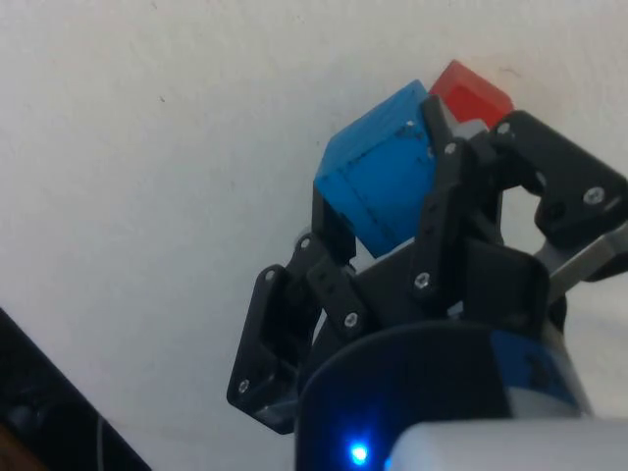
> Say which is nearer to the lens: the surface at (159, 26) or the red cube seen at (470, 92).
the red cube seen at (470, 92)
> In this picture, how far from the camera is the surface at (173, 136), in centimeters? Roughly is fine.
48 centimeters
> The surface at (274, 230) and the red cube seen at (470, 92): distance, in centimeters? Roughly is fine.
21 centimeters
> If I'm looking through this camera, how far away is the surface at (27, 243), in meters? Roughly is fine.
0.56 meters
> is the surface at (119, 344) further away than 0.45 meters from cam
yes
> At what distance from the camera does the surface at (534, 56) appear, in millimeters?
409 millimeters
